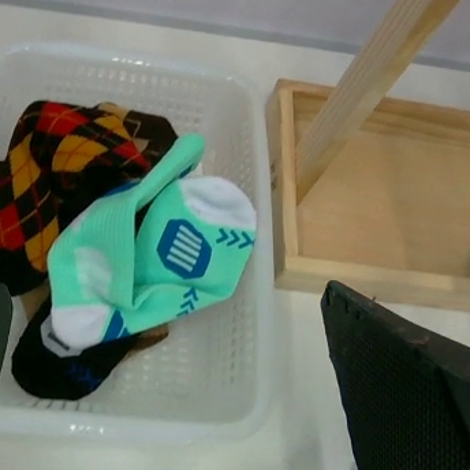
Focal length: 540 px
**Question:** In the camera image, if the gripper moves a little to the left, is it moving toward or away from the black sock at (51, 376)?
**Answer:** toward

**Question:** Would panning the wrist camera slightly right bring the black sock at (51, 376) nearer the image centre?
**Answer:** no

